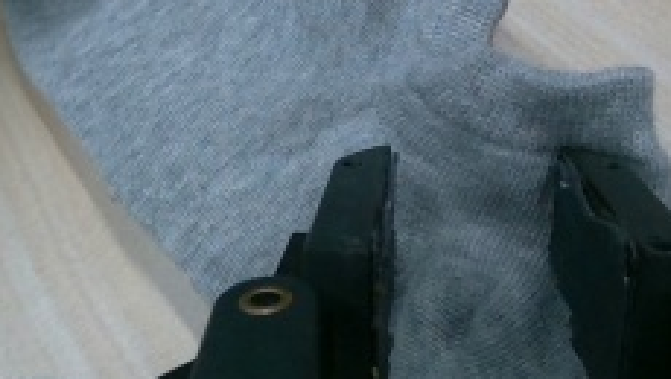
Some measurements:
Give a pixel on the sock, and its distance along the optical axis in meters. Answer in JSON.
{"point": [299, 59], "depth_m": 0.122}
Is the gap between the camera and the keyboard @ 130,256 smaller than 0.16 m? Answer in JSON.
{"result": null}
